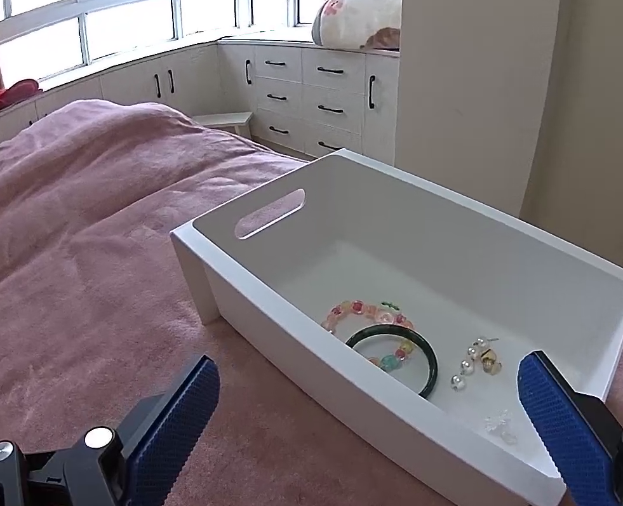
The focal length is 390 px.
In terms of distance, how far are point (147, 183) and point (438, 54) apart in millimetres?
684

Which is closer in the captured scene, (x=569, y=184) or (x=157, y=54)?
(x=569, y=184)

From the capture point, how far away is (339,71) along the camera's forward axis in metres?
1.43

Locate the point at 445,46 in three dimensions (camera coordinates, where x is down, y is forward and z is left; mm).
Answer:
(-474, 764, -292)

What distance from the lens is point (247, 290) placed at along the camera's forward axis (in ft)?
0.73

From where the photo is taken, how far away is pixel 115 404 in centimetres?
26.8

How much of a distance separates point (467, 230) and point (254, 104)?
6.064ft

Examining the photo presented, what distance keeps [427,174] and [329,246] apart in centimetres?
67.8

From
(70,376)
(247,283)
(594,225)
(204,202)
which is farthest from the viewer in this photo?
(594,225)

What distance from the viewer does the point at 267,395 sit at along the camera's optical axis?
0.889 ft

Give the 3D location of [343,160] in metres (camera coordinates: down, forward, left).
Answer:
(-0.087, 0.357, -0.029)

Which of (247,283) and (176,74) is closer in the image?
(247,283)

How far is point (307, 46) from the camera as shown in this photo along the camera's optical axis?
1.47m

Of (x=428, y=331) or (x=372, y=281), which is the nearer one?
(x=428, y=331)

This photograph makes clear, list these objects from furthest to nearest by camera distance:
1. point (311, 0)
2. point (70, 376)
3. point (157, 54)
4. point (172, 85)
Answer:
point (311, 0)
point (172, 85)
point (157, 54)
point (70, 376)

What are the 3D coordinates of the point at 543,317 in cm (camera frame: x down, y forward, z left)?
(5.2, 26.4, -18.1)

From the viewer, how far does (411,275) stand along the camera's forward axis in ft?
1.18

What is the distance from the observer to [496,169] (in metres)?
0.82

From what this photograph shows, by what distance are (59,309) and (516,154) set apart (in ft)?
2.92

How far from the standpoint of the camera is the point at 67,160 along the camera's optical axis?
619mm

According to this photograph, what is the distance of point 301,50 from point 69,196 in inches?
50.59

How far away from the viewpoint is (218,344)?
1.019 feet

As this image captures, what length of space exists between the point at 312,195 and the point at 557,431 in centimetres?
31.2
